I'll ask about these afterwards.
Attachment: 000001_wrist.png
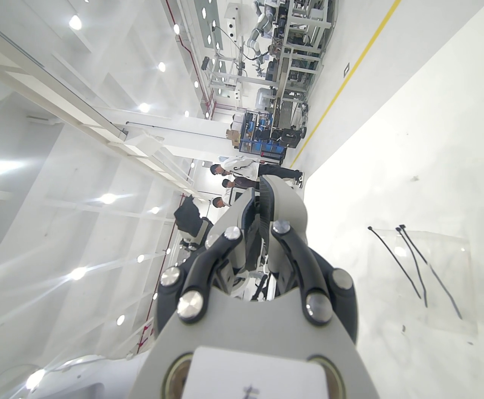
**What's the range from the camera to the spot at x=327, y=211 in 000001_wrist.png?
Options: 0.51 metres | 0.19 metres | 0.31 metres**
0.51 metres

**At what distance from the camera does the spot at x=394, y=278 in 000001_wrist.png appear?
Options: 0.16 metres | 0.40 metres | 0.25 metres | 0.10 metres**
0.25 metres

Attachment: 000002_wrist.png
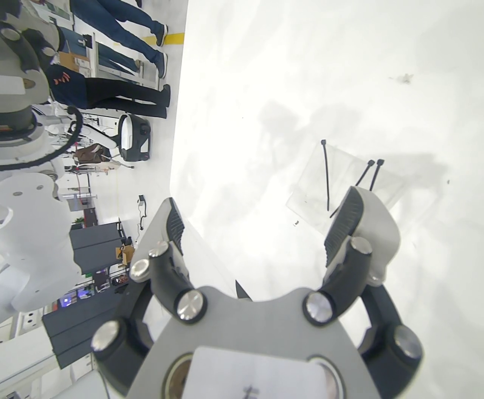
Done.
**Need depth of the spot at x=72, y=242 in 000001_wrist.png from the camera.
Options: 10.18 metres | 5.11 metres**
5.11 metres

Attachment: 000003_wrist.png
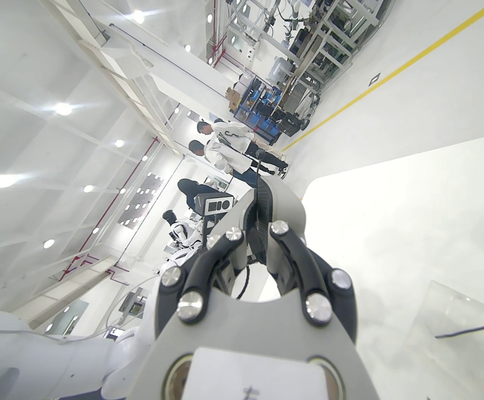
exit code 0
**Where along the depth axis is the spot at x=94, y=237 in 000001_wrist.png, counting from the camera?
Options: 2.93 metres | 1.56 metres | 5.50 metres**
5.50 metres

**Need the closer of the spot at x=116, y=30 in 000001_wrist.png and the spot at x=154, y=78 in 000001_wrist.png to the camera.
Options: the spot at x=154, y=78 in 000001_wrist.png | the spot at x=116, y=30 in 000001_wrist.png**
the spot at x=116, y=30 in 000001_wrist.png

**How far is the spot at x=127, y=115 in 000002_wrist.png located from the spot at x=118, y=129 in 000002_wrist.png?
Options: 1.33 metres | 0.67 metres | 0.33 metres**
0.33 metres

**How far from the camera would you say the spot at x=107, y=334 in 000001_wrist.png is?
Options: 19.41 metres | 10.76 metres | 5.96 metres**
5.96 metres

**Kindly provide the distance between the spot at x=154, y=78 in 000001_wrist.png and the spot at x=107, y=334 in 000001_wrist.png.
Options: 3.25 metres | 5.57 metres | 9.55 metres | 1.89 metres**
9.55 metres

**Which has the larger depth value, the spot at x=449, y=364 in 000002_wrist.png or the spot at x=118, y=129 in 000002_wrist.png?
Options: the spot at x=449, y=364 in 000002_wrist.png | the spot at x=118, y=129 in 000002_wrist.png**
the spot at x=118, y=129 in 000002_wrist.png

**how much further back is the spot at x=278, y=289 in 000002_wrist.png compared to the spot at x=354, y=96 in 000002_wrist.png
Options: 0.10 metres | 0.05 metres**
0.10 metres

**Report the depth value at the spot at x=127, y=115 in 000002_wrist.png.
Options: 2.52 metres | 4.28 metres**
2.52 metres

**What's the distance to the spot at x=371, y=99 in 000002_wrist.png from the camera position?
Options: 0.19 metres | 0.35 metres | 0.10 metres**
0.19 metres

